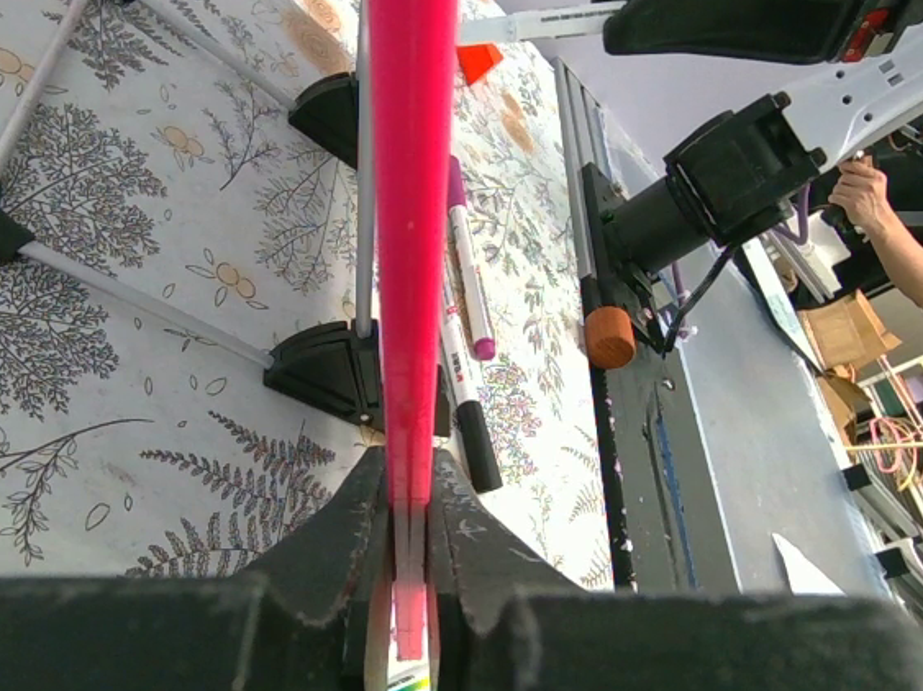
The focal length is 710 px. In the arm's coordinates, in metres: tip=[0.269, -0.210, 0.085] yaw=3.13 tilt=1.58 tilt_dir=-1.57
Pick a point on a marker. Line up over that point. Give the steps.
Marker: at (479, 320)
Going straight down, the gripper lands at: (219, 580)
Gap right in the image ≈ 0.108 m
Gap up in the image ≈ 0.171 m
Image right, in the arm's axes = (cos(yaw), sin(yaw)) = (cos(3.13), sin(3.13)) = (-1.000, 0.012)
Image up, in the arm's axes = (-sin(yaw), cos(yaw)) = (-0.012, -1.000)
Move = gap right * image right + gap up * image up = 0.108 * (-1.000, 0.012) + 0.171 * (-0.012, -1.000) = (-0.110, -0.170) m
Target = tip + move = (0.269, -0.210) + (-0.110, -0.170) = (0.159, -0.380) m
Distance to move = sqrt((-0.110)^2 + (-0.170)^2) = 0.202 m
Lined up to begin with (within 0.02 m)? 0.202 >= 0.02, so no
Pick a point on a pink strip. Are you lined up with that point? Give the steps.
Pink strip: at (412, 9)
Going straight down, the gripper lands at: (219, 580)
Gap right in the image ≈ -0.069 m (measured parallel to the ground, though from here the point appears right of the landing spot)
Gap up in the image ≈ -0.029 m (measured parallel to the ground, though from here the point appears above the landing spot)
Image right, in the arm's axes = (cos(yaw), sin(yaw)) = (cos(3.13), sin(3.13)) = (-1.000, 0.012)
Image up, in the arm's axes = (-sin(yaw), cos(yaw)) = (-0.012, -1.000)
Move = gap right * image right + gap up * image up = -0.069 * (-1.000, 0.012) + (-0.029) * (-0.012, -1.000) = (0.069, 0.028) m
Target = tip + move = (0.269, -0.210) + (0.069, 0.028) = (0.338, -0.182) m
Distance to move = sqrt(0.069^2 + 0.028^2) = 0.074 m
Lined up (within 0.02 m)? 0.074 >= 0.02, so no
